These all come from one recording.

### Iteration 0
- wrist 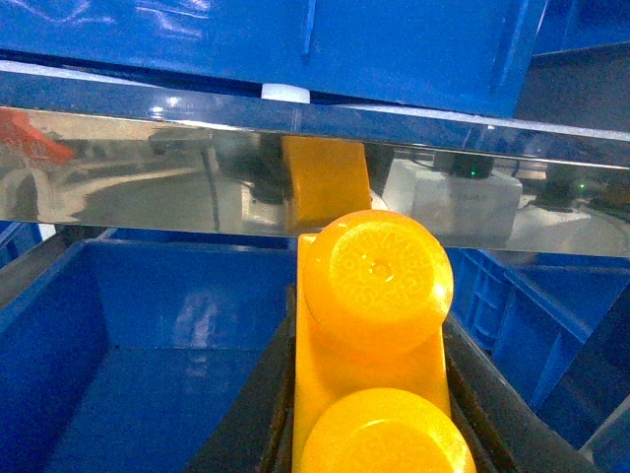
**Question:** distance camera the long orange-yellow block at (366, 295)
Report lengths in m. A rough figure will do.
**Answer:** 0.07 m

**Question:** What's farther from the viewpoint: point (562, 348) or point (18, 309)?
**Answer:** point (562, 348)


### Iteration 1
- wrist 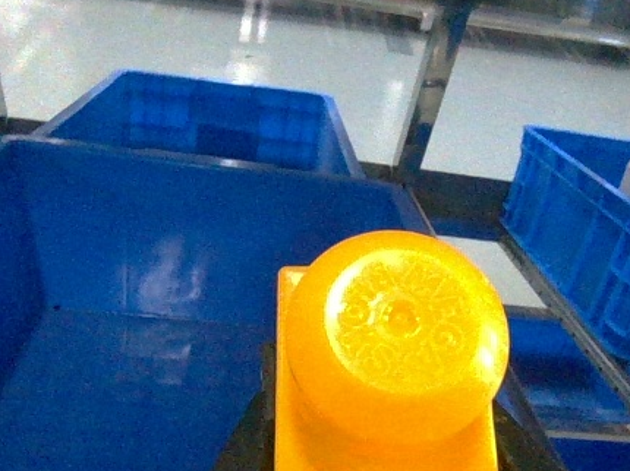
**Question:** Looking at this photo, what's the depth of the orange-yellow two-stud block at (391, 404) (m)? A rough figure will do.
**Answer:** 0.06 m

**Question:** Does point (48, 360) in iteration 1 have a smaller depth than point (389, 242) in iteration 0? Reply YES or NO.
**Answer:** NO

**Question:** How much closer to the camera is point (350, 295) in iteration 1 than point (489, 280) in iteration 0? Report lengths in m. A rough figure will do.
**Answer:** 0.63 m

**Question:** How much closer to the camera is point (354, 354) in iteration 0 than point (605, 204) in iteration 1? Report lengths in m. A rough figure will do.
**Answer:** 0.65 m

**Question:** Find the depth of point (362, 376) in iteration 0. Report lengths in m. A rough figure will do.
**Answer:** 0.07 m

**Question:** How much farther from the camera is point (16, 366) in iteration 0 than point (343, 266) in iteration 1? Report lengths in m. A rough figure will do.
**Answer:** 0.30 m

